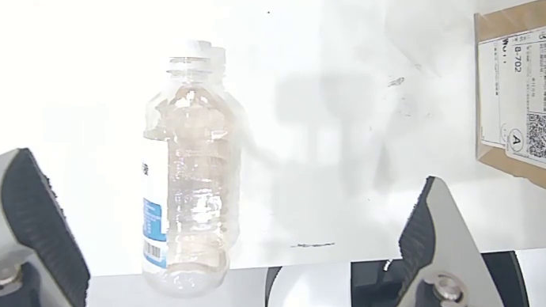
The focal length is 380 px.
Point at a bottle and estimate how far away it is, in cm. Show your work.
Position in the image: (190, 159)
Opposite edges: (142, 168), (234, 168)
Size in pixels = 234 - 142 = 92 px
True size ≈ 6.8 cm
Depth = focal length * true size / size in pixels = 380 * 6.8 / 92 = 28.1 cm
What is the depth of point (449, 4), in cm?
27.4
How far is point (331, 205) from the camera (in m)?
0.31
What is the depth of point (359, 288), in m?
0.65
